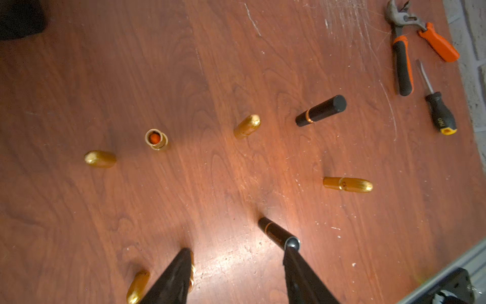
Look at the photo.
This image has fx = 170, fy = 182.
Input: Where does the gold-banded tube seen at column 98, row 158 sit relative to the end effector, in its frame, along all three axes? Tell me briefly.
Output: 6.0in left, 0.1in up and 4.0in forward in the hand's frame.
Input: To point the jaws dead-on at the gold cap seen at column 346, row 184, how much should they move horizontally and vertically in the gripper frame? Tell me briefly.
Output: You'd move 6.2in right and 2.3in down.
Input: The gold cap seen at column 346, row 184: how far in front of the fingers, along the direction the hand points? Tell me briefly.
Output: Roughly 5.6in ahead of the tips.
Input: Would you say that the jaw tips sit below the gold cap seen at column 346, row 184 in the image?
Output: Yes.
